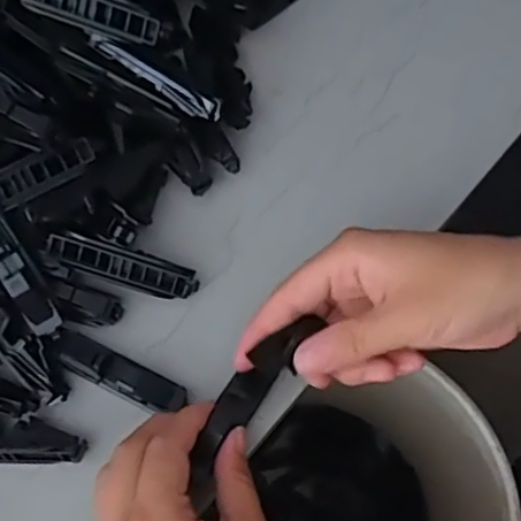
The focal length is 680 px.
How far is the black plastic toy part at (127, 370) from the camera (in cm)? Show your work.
Edges: (53, 340), (184, 406)
True size ~ 7.5 cm
Apparent size = sqrt((184 - 53)**2 + (406 - 340)**2) = 147 px
Depth = focal length * true size / apparent size = 680 * 7.5 / 147 = 34.7 cm
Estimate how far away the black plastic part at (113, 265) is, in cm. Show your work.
Edges: (46, 244), (198, 289)
True size ~ 8.1 cm
Apparent size = sqrt((198 - 46)**2 + (289 - 244)**2) = 159 px
Depth = focal length * true size / apparent size = 680 * 8.1 / 159 = 34.6 cm
